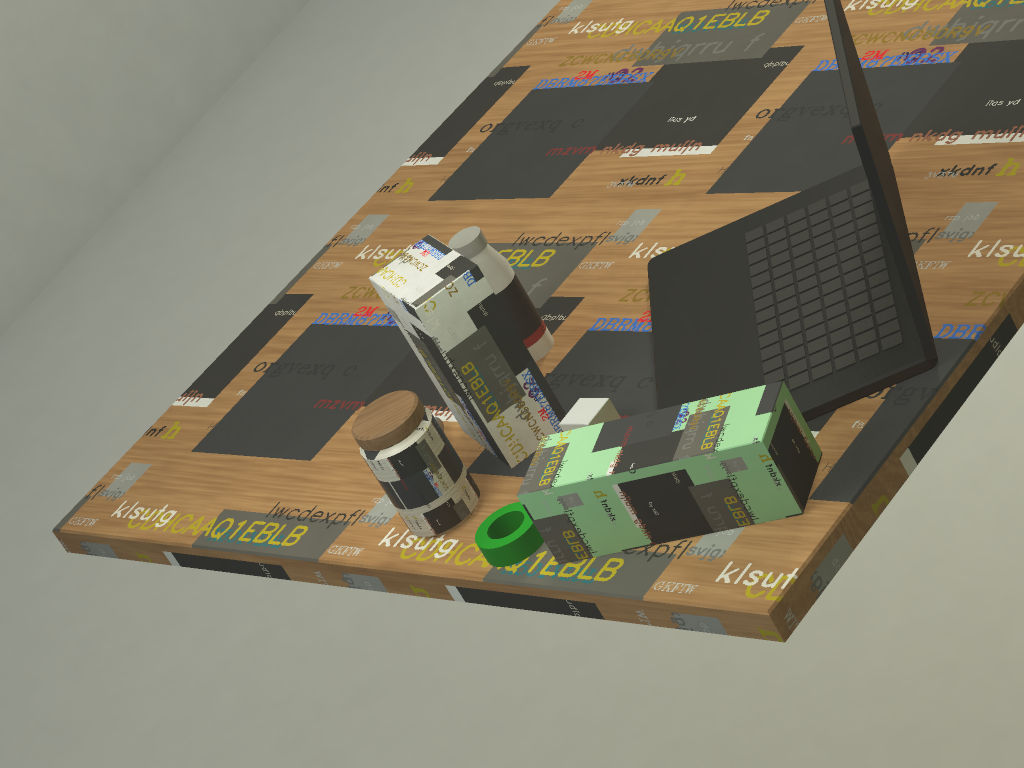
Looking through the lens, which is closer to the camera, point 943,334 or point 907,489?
point 943,334

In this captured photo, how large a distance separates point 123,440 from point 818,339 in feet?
7.95

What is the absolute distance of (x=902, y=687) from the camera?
3079 millimetres

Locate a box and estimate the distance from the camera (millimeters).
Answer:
(671,474), 2066 millimeters

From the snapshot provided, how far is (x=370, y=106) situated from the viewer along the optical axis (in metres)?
5.08

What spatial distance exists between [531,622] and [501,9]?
6.183 ft

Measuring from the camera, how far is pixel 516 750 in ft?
10.91

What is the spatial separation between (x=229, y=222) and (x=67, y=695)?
1.26 meters

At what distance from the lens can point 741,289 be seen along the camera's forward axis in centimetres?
233.0

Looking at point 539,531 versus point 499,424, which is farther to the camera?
point 499,424

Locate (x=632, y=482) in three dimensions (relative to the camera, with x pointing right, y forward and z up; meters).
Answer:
(0.087, 2.082, -0.071)

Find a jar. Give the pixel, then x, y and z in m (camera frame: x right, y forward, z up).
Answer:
[415,464], at (-0.075, 2.232, -0.062)

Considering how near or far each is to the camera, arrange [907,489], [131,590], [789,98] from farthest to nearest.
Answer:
1. [131,590]
2. [907,489]
3. [789,98]

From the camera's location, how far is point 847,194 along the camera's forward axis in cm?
236.9

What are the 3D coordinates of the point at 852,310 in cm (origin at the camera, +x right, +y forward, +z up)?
(26.2, 222.2, 5.7)

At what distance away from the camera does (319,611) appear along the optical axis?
12.416 ft

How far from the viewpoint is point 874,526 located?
3.34 m

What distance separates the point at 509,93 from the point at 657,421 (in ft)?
2.81

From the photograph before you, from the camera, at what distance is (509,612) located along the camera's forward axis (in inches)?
140.31
